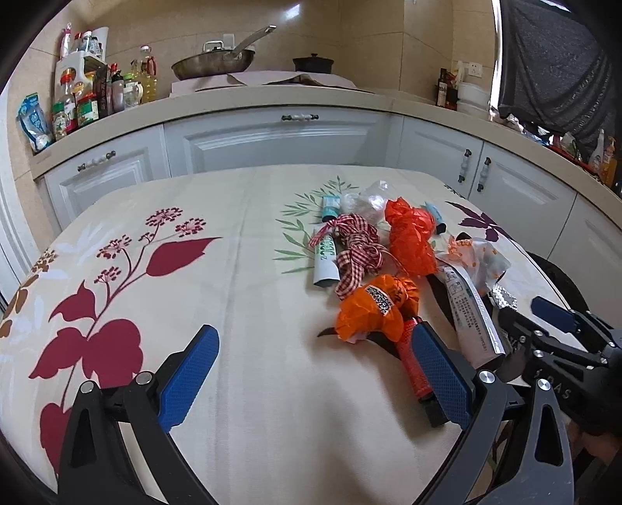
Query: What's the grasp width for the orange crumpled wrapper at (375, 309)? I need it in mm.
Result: About 34 mm.
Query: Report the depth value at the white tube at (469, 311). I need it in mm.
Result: About 141 mm.
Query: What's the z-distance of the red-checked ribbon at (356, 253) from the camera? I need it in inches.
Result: About 7.8 in.
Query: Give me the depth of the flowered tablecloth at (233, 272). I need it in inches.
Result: About 7.9 in.
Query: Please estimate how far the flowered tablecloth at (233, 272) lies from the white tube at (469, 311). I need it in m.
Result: About 0.191 m.
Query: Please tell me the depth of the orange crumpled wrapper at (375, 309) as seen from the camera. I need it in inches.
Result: About 5.3 in.
